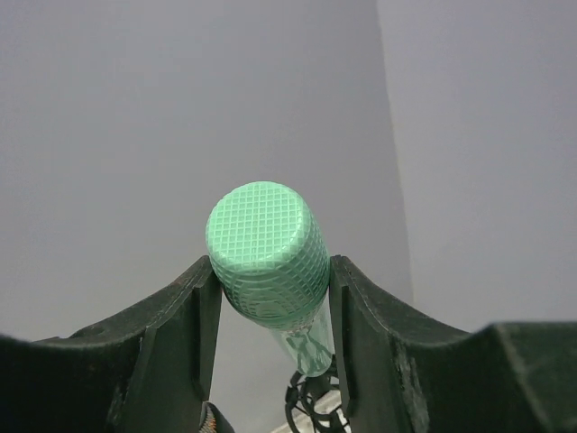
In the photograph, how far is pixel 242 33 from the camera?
0.361 metres

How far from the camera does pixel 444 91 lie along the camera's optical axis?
0.378m

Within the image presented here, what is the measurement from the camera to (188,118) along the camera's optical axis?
0.376 metres

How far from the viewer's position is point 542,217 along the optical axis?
12.94 inches

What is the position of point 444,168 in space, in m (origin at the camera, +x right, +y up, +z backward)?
(0.185, 0.060, -0.423)

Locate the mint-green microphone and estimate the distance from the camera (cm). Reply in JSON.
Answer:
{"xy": [267, 236], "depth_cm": 11.2}

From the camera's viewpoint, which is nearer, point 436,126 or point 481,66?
point 481,66

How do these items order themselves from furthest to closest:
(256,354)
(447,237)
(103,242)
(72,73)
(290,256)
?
1. (256,354)
2. (447,237)
3. (103,242)
4. (72,73)
5. (290,256)

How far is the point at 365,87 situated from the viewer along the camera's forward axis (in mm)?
439

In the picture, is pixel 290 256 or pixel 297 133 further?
pixel 297 133

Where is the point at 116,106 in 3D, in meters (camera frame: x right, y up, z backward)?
(-0.171, 0.110, -0.345)

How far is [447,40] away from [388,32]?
0.085m

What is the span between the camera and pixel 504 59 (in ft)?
1.007

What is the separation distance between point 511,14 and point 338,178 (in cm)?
25.1

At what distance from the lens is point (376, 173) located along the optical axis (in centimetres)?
49.9

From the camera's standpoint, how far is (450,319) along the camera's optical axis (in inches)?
22.19

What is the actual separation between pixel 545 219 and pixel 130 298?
0.459m

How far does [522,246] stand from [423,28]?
25.2 cm
